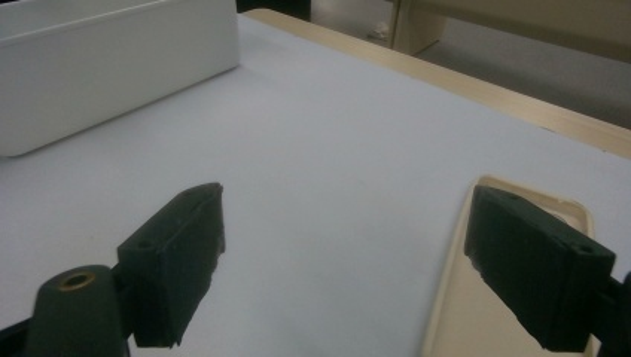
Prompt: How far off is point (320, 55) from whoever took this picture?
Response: 432mm.

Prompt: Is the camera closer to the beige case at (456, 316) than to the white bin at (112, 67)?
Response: Yes.

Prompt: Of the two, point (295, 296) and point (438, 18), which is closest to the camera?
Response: Point (295, 296).

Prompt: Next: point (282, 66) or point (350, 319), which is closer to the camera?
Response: Point (350, 319).

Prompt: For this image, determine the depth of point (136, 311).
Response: 65mm.

